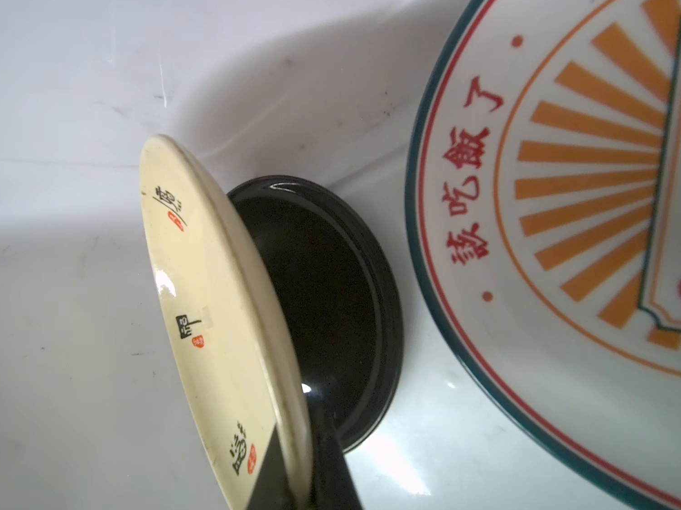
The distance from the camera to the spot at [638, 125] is 10.2 cm.
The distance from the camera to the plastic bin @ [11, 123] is 9.9 cm.
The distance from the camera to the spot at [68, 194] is 14.5 cm.
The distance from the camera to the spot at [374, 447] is 17.0 cm.
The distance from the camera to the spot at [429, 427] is 15.6 cm.
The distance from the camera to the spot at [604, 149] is 10.5 cm.
